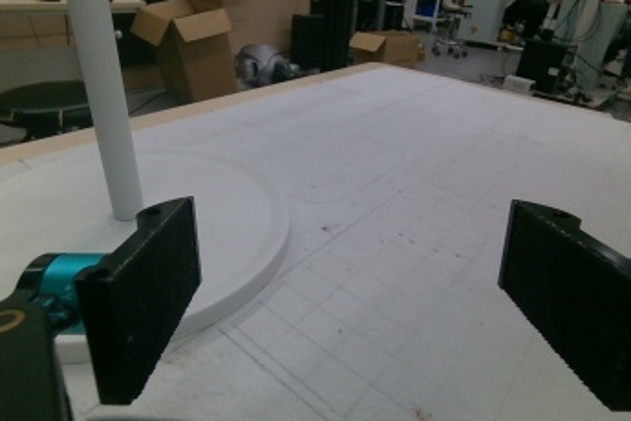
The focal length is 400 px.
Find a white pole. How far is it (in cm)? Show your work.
Pixel: (88, 8)
Edge pixels: (90, 102), (122, 96)
Apparent size = sqrt((122 - 90)**2 + (102 - 96)**2) = 33 px
Real size ~ 1.7 cm
Depth = focal length * real size / apparent size = 400 * 1.7 / 33 = 20.6 cm
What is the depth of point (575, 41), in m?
2.971
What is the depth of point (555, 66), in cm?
269.8
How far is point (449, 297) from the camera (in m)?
0.225
